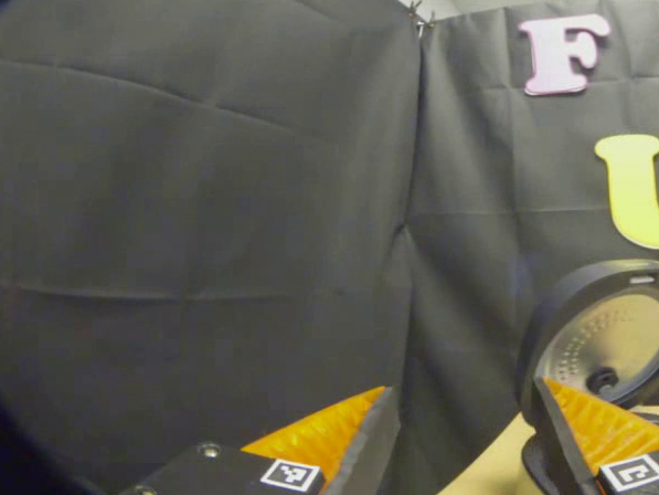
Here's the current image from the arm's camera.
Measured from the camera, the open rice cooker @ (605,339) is 11.9 in away.
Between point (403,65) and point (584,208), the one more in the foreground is point (584,208).
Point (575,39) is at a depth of 27.3 in.
